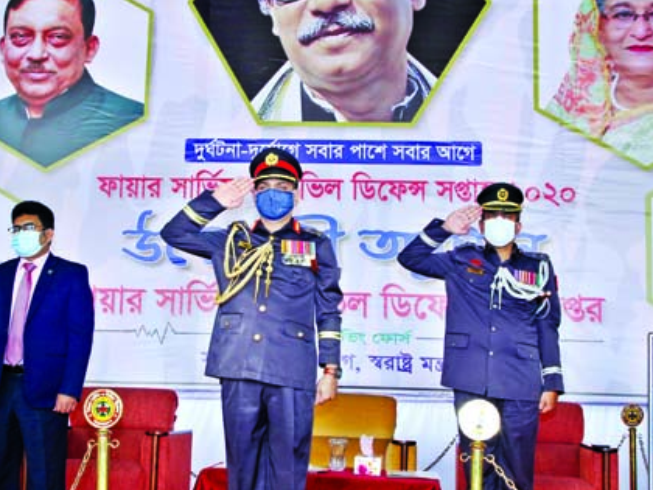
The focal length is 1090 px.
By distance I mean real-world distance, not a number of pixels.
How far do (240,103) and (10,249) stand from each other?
1.62 m

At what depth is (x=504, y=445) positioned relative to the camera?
4480mm

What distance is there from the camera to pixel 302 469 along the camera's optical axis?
159 inches

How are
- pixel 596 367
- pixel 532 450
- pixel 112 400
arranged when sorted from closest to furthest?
pixel 112 400
pixel 532 450
pixel 596 367

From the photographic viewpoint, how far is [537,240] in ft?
20.7

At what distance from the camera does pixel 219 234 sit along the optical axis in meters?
4.18

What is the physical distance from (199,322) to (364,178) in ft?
4.22

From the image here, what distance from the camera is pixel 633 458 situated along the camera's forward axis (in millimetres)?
5819

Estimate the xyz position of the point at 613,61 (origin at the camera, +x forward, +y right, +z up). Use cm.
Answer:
(634, 170, 109)

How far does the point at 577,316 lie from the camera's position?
6.21m

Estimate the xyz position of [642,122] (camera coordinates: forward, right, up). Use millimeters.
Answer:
(6272, 1857, 723)

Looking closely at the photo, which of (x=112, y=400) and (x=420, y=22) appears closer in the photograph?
(x=112, y=400)

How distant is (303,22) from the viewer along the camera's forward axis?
662 centimetres

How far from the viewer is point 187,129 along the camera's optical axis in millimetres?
6637

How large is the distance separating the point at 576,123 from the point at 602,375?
1482mm

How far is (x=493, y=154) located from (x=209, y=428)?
230cm

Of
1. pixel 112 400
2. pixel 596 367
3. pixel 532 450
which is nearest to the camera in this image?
pixel 112 400

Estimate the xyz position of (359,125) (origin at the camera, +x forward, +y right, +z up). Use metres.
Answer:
(6.50, 0.20, 0.71)

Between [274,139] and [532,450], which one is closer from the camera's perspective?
[532,450]

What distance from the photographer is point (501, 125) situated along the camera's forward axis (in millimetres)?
6399

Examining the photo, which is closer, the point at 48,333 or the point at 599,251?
the point at 48,333

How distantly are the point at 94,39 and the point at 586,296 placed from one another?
3.35m

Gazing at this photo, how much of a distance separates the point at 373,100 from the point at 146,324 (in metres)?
1.88
